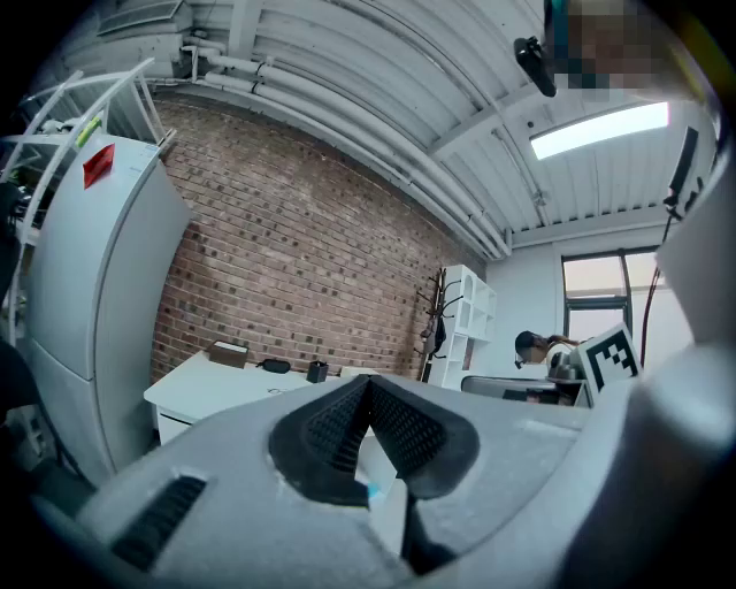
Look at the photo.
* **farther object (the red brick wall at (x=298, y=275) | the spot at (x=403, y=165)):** The spot at (x=403, y=165).
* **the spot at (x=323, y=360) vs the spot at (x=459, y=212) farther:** The spot at (x=459, y=212).
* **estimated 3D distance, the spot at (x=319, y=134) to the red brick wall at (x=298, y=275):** 48.9 in.
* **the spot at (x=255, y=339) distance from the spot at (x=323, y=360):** 18.7 in.
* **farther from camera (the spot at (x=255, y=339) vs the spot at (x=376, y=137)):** The spot at (x=376, y=137).
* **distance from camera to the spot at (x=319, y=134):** 45.5 in.
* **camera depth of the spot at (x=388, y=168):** 53.4 in.
